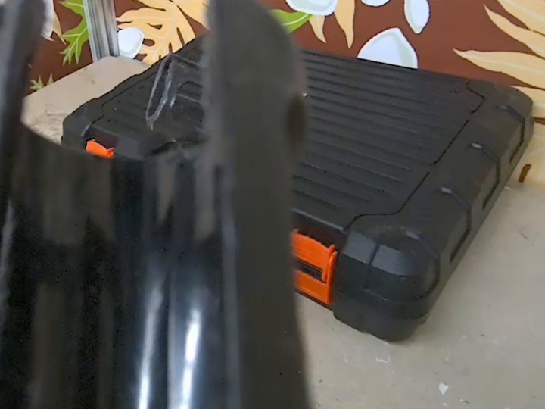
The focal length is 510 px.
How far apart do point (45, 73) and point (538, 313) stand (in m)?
0.701

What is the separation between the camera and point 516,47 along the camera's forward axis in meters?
0.540

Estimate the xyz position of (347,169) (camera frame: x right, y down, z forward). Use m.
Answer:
(0.052, -0.027, 0.437)

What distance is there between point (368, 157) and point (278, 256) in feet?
1.317

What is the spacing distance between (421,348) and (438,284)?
0.165 ft

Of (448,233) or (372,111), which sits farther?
(372,111)

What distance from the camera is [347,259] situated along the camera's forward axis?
0.376 metres

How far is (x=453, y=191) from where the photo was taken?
0.421 meters

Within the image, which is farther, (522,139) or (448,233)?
(522,139)

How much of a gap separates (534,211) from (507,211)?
2.0 cm

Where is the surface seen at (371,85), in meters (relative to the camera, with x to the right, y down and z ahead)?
(0.088, -0.110, 0.545)

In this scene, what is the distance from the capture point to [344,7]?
23.78 inches

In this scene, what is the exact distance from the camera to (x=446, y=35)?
1.856 ft

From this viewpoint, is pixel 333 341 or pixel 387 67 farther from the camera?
pixel 387 67

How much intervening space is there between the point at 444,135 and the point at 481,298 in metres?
0.120

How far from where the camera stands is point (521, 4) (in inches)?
20.49

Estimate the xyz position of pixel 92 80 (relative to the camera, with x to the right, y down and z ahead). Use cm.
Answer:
(-27.7, -18.0, 74.7)

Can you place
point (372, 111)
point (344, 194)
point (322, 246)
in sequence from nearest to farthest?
point (322, 246), point (344, 194), point (372, 111)

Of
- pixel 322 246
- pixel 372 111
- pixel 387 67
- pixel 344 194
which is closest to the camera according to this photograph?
pixel 322 246

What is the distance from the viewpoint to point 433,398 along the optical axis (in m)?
0.383

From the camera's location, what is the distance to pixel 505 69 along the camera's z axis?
0.553 meters

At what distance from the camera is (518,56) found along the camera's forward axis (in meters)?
0.543

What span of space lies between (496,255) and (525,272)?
0.021 metres
